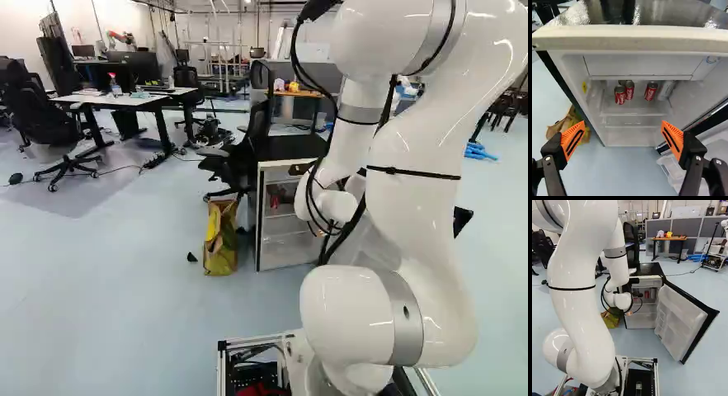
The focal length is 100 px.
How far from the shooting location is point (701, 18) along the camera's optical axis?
0.744 ft

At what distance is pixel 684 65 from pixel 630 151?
2.356ft

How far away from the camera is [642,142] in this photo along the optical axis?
80.0cm

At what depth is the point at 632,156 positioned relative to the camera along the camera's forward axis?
2.443 feet

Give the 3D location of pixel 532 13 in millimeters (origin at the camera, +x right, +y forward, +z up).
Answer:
(-3584, 3263, 3127)

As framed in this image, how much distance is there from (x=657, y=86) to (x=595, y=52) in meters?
0.407

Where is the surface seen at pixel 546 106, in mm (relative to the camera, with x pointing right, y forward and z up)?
(-879, 955, -84)

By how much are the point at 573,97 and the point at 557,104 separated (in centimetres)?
95.5

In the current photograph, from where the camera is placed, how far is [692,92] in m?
0.398

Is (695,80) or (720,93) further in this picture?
(695,80)

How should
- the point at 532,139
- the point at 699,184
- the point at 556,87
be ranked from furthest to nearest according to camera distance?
the point at 556,87 > the point at 532,139 > the point at 699,184

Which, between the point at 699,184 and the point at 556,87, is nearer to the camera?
the point at 699,184

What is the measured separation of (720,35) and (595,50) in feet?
0.683

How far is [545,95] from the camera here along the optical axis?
1.039 m

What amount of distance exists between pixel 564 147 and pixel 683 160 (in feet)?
0.477

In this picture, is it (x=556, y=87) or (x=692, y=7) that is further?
(x=556, y=87)

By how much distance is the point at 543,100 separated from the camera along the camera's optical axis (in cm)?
99.2

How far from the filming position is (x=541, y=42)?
0.456 feet

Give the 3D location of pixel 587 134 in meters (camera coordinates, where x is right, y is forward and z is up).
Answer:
(-0.354, 0.778, -0.307)

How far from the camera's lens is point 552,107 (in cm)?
94.8

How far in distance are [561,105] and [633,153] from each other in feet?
2.856

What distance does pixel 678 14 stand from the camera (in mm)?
232

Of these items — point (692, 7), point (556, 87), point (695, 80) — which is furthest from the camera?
point (556, 87)
